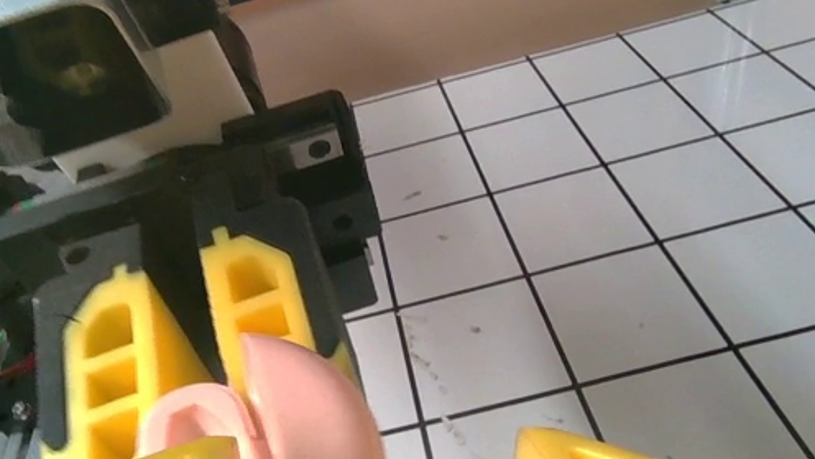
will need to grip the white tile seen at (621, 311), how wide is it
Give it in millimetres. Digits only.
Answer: 94
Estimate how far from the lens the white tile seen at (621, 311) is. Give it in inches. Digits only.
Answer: 17.3
